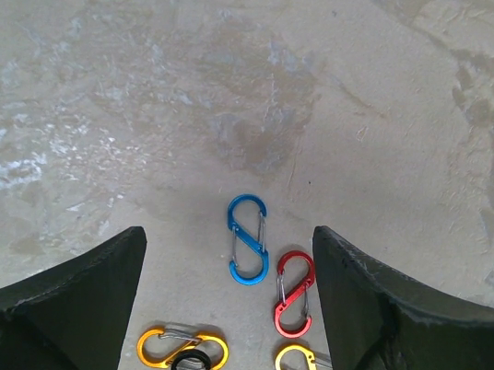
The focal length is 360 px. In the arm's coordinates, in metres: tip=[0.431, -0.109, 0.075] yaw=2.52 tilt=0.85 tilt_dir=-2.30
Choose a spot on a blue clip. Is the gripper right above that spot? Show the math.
Blue clip: pixel (256, 245)
Where the gripper would land: (219, 219)
Offset right in the image ≈ 0.021 m
Offset up in the image ≈ -0.014 m
Image right, in the arm's axes = (cos(yaw), sin(yaw)) = (cos(2.52), sin(2.52)) = (-0.813, 0.582)
Image up, in the arm's axes = (-sin(yaw), cos(yaw)) = (-0.582, -0.813)
Move = offset right × image right + offset up × image up = 0.021 × (-0.813, 0.582) + (-0.014) × (-0.582, -0.813) = (-0.009, 0.024) m
Target = tip + move = (0.431, -0.109) + (-0.009, 0.024) = (0.422, -0.085) m
Length of the move = √((-0.009)² + 0.024²) = 0.026 m
Lined up (within 0.02 m)? 0.026 ≥ 0.02, so no
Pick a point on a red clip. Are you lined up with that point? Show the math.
Red clip: pixel (308, 281)
Where the gripper would land: (219, 219)
Offset right in the image ≈ 0.052 m
Offset up in the image ≈ -0.037 m
Image right, in the arm's axes = (cos(yaw), sin(yaw)) = (cos(2.52), sin(2.52)) = (-0.813, 0.582)
Image up, in the arm's axes = (-sin(yaw), cos(yaw)) = (-0.582, -0.813)
Move = offset right × image right + offset up × image up = 0.052 × (-0.813, 0.582) + (-0.037) × (-0.582, -0.813) = (-0.021, 0.060) m
Target = tip + move = (0.431, -0.109) + (-0.021, 0.060) = (0.410, -0.049) m
Length of the move = √((-0.021)² + 0.060²) = 0.064 m
Lined up (within 0.02 m)? 0.064 ≥ 0.02, so no
